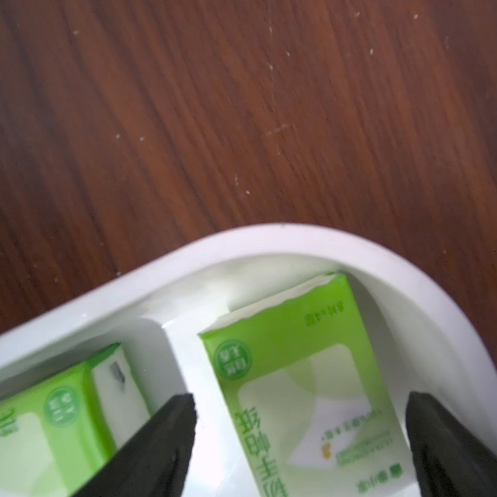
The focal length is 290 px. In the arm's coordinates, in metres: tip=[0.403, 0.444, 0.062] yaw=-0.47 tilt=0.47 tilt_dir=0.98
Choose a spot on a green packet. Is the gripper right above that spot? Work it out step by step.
Green packet: pixel (294, 364)
Going straight down, the gripper lands at: (301, 405)
Gap right in the image ≈ -0.003 m
Gap up in the image ≈ 0.013 m
Image right, in the arm's axes = (cos(yaw), sin(yaw)) = (cos(-0.47), sin(-0.47)) = (0.892, -0.453)
Image up, in the arm's axes = (-sin(yaw), cos(yaw)) = (0.453, 0.892)
Move = gap right · image right + gap up · image up = -0.003 · (0.892, -0.453) + 0.013 · (0.453, 0.892) = (0.003, 0.013) m
Goal = tip + move = (0.403, 0.444) + (0.003, 0.013) = (0.406, 0.457) m
Distance to move = √(0.003² + 0.013²) = 0.013 m
Lined up (within 0.02 m)? 0.013 < 0.02, so yes
